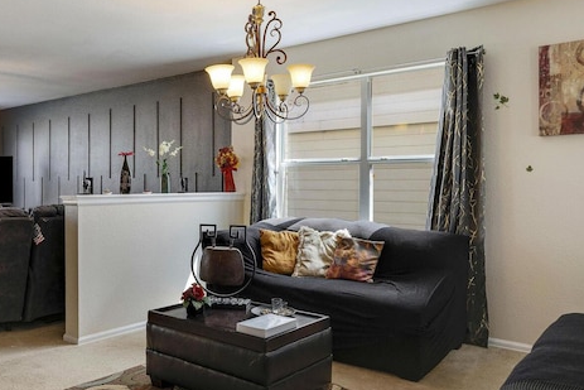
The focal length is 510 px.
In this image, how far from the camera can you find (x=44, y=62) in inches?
214

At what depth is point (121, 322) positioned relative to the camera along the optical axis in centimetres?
414

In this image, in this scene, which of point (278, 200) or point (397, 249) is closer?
point (397, 249)

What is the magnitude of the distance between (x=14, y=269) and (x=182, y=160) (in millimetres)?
2492

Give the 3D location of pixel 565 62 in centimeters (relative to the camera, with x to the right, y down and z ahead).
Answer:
(190, -93, 365)

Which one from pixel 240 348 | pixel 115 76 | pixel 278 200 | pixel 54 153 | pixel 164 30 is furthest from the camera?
pixel 54 153

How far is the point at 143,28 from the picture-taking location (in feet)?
14.2

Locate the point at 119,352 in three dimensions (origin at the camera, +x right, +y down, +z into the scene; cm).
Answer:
(-124, 113, 362)

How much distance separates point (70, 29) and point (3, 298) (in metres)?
2.32

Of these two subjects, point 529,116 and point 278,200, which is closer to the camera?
point 529,116

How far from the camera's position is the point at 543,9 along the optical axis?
3749 millimetres

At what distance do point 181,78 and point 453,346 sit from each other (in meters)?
4.25

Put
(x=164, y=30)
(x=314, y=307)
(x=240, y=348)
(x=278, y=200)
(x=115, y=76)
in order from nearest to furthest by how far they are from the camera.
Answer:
(x=240, y=348) → (x=314, y=307) → (x=164, y=30) → (x=278, y=200) → (x=115, y=76)

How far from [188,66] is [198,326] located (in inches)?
149

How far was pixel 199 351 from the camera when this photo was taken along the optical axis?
2.69 metres

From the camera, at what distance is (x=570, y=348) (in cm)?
232

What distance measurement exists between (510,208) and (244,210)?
2.59 meters

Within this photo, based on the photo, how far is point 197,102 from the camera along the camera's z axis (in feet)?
19.5

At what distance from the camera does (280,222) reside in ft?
15.3

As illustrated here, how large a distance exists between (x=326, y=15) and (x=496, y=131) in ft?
5.27

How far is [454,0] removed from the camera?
3820 mm

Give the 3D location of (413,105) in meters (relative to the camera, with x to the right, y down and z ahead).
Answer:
(1.03, -0.77, 4.42)
